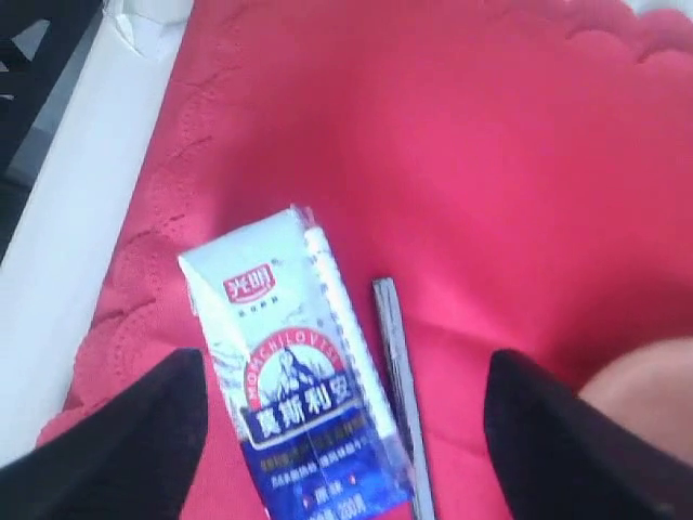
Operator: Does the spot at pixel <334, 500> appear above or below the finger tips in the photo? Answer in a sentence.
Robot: In the photo, the spot at pixel <334, 500> is below the finger tips.
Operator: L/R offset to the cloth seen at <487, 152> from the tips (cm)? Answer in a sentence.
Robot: For the fingers to line up with the cloth seen at <487, 152>, the hand should shift 6.8 centimetres to the right.
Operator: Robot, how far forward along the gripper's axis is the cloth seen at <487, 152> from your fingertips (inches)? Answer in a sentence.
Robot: To be level with the cloth seen at <487, 152>, the gripper must still advance 5.9 inches.
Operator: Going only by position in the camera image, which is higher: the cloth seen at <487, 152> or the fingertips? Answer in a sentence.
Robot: In the camera image, the cloth seen at <487, 152> appears higher than the fingertips.
